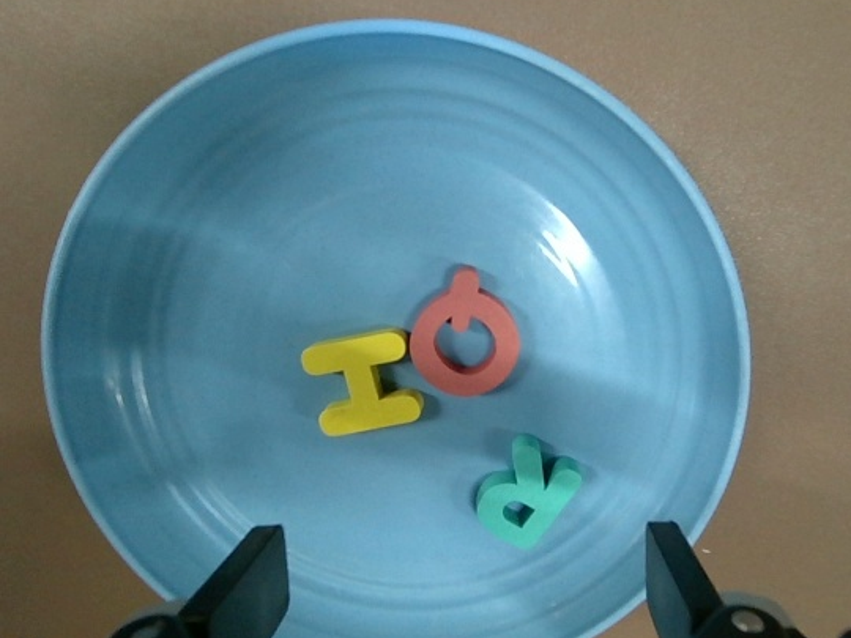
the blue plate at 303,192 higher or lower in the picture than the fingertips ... Higher
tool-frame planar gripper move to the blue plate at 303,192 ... Left 4.9 cm; up 9.2 cm
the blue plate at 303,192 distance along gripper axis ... 2.5 cm
